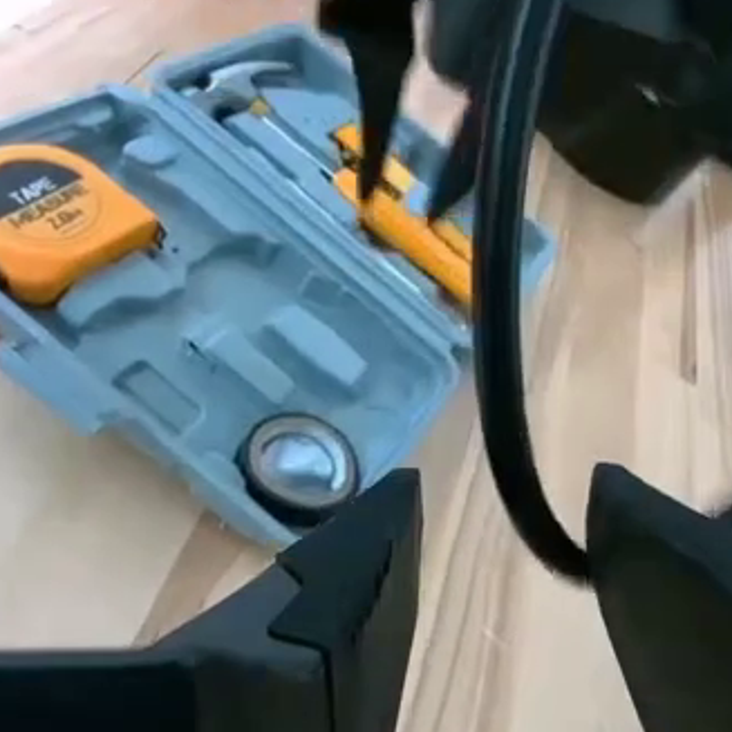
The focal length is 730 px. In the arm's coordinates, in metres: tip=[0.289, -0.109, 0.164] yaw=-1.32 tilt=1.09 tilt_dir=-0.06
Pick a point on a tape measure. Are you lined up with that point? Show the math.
Tape measure: pixel (50, 220)
Where the gripper would land if lowered straight down: (210, 723)
Gap right in the picture ≈ -0.098 m
Gap up in the picture ≈ 0.155 m
Picture right, in the arm's axes = (cos(yaw), sin(yaw)) = (cos(-1.32), sin(-1.32)) = (0.248, -0.969)
Picture up, in the arm's axes = (-sin(yaw), cos(yaw)) = (0.969, 0.248)
Move = gap right × picture right + gap up × picture up = -0.098 × (0.248, -0.969) + 0.155 × (0.969, 0.248) = (0.126, 0.133) m
New position = tip + move = (0.289, -0.109) + (0.126, 0.133) = (0.415, 0.024) m
Length of the move = √(0.126² + 0.133²) = 0.183 m
Lined up (within 0.02 m)? 0.183 ≥ 0.02, so no
